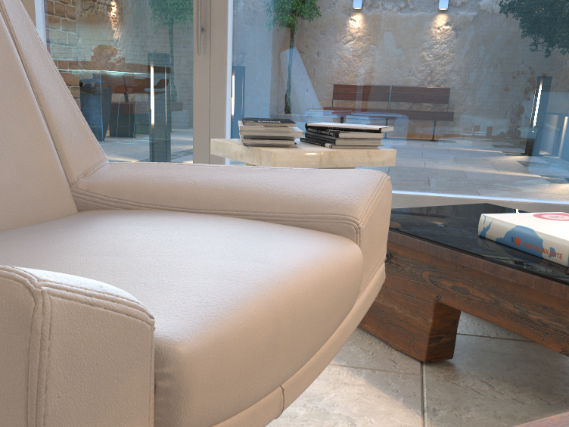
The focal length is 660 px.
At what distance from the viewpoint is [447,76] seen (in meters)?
3.24

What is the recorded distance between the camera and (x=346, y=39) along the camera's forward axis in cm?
329

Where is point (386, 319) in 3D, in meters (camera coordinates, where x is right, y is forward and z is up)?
(0.29, 1.87, -0.30)

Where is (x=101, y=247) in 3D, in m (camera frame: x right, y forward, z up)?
(-0.29, 1.06, -0.05)

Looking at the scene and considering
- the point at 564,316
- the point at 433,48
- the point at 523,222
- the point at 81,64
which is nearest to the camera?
the point at 564,316

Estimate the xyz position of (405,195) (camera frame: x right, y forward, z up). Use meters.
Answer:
(0.58, 3.30, 0.08)

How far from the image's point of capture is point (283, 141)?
2.27m

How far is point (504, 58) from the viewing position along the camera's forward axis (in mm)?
3183

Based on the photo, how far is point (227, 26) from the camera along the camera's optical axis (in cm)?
332

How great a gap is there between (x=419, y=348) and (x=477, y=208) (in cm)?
62

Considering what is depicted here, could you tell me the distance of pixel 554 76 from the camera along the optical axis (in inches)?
124

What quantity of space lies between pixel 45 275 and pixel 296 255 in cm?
55

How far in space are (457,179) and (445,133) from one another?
8.9 inches

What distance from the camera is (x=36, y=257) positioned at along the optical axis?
101cm

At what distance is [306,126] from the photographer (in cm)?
247

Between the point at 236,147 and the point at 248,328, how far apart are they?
1.57m

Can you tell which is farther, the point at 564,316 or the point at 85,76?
the point at 85,76

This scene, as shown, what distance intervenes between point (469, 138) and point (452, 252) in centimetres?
178

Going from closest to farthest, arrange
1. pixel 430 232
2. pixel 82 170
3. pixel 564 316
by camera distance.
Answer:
pixel 564 316
pixel 82 170
pixel 430 232

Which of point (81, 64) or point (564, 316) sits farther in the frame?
point (81, 64)

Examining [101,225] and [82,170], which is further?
[82,170]

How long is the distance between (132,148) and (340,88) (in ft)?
3.71

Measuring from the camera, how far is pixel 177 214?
4.51ft
